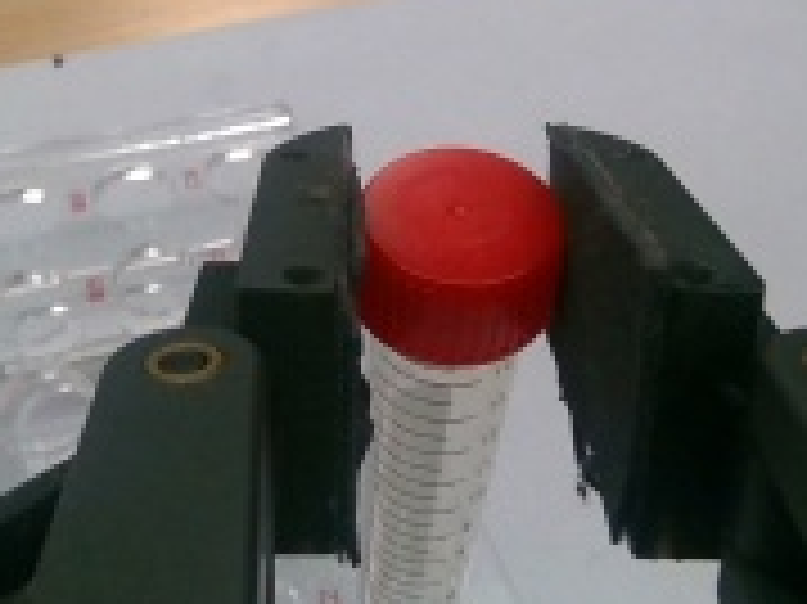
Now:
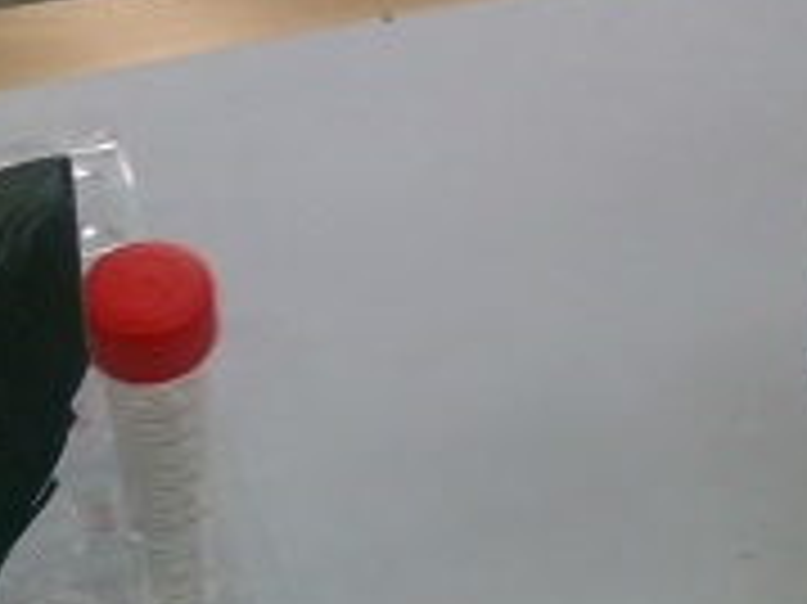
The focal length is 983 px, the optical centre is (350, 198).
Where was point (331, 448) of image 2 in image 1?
[523, 475]
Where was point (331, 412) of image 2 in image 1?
[519, 431]
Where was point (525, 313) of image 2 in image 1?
hidden
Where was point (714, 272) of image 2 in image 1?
out of view
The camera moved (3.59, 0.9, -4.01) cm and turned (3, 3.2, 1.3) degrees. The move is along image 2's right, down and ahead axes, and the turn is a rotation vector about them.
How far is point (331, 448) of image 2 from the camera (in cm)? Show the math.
In image 1: (523, 475)
Lens distortion: small
With the camera's turn undone = (523, 475) rotated by (-3, -3.2, -1.3) degrees = (476, 525)
Shift in x = 476 - 331 = 145 px
Pixels from centre = 476 - 350 = 126 px
Depth = (focal length × move right - pixels from centre × move ahead) / shift = (983 × 3.59 - 126 × (-4.01)) / 145 = (3528.97 - (-505.26)) / 145 = 4034.23 / 145 = 27.8 cm
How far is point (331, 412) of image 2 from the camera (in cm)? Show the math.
In image 1: (519, 431)
Lens distortion: small
With the camera's turn undone = (519, 431) rotated by (-3, -3.2, -1.3) degrees = (471, 481)
Shift in x = 471 - 331 = 140 px
Pixels from centre = 471 - 350 = 121 px
Depth = (focal length × move right - pixels from centre × move ahead) / shift = (983 × 3.59 - 121 × (-4.01)) / 140 = (3528.97 - (-485.21)) / 140 = 4014.18 / 140 = 28.7 cm
